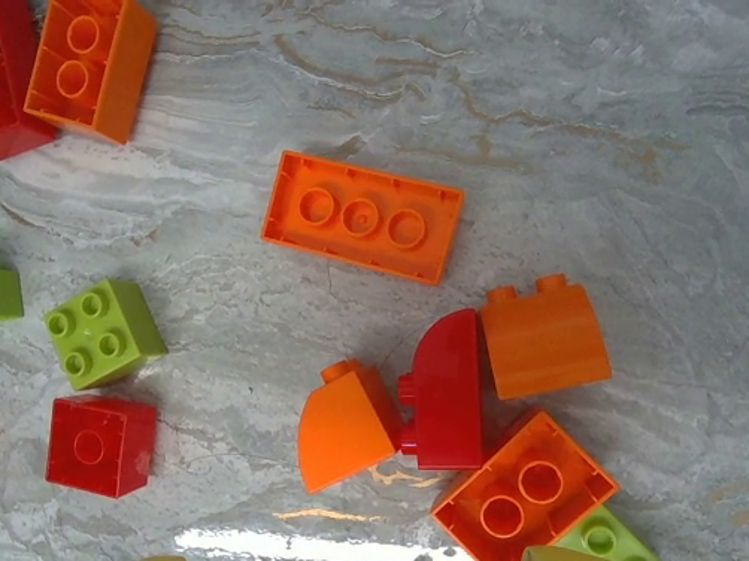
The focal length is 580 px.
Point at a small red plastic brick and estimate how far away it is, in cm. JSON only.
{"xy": [102, 436], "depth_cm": 21.0}
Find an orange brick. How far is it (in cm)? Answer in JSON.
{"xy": [384, 223], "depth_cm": 19.6}
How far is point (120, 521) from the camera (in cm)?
23.5
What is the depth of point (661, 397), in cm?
18.6
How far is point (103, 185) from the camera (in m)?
0.23
